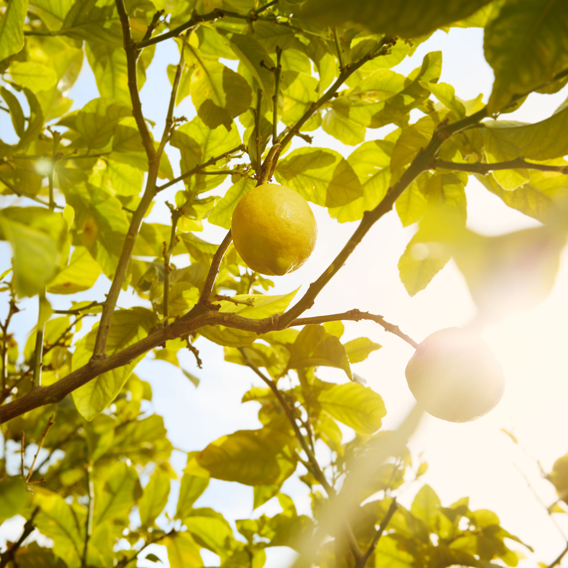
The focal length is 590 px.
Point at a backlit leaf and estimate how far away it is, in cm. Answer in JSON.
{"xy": [249, 457], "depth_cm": 66.2}
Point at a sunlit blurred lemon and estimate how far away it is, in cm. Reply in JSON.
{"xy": [455, 376], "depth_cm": 41.3}
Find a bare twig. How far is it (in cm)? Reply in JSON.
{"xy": [275, 95], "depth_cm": 44.5}
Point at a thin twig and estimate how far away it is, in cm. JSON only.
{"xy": [355, 317], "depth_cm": 40.4}
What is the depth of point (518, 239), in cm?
24.6
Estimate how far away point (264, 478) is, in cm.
65.6
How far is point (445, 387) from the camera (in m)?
0.41
